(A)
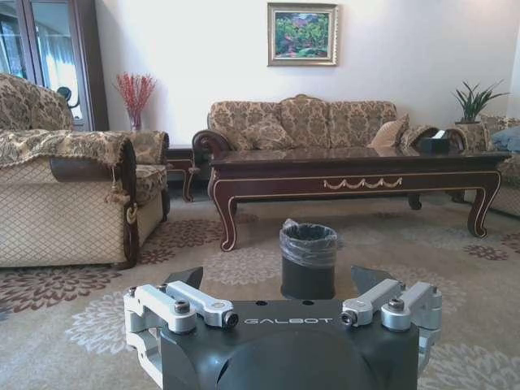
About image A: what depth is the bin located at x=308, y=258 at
approx. 1.21 m
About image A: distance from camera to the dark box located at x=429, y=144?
approx. 1.97 m
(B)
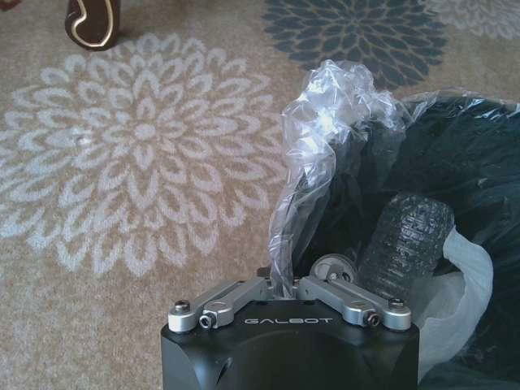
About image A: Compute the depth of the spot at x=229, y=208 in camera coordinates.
approx. 1.76 m
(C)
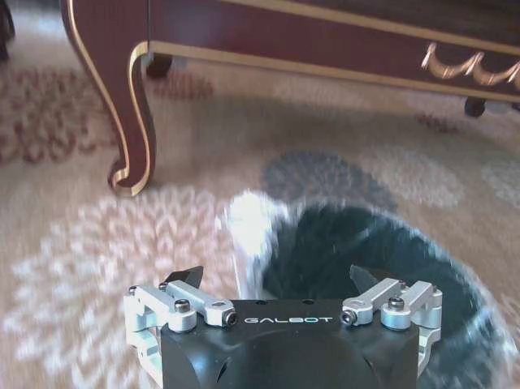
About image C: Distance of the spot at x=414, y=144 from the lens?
approx. 1.19 m
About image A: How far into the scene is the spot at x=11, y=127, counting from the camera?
approx. 1.55 m
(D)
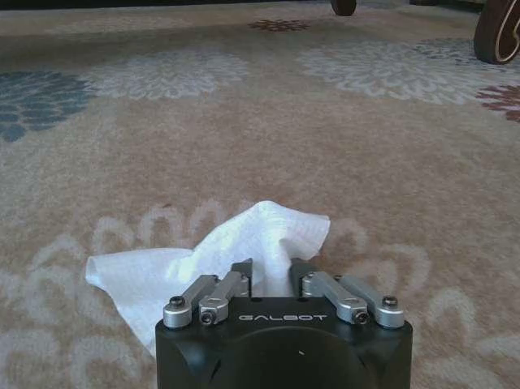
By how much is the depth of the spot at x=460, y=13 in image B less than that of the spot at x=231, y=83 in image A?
2.90 m
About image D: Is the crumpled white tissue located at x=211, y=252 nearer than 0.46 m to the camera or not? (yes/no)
yes
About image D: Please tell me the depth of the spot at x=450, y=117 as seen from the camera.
approx. 0.47 m
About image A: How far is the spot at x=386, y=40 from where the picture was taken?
approx. 3.63 m
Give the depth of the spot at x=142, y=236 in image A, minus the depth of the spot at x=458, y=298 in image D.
1.56 m
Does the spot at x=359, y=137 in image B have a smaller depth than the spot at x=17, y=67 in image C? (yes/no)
yes
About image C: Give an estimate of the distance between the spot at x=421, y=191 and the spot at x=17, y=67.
approx. 1.36 m
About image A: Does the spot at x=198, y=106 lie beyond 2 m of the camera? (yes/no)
yes
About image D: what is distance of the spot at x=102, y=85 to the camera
approx. 0.59 m
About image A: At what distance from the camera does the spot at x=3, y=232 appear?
approx. 1.45 m
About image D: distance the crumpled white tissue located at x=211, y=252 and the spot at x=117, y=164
approx. 0.21 m
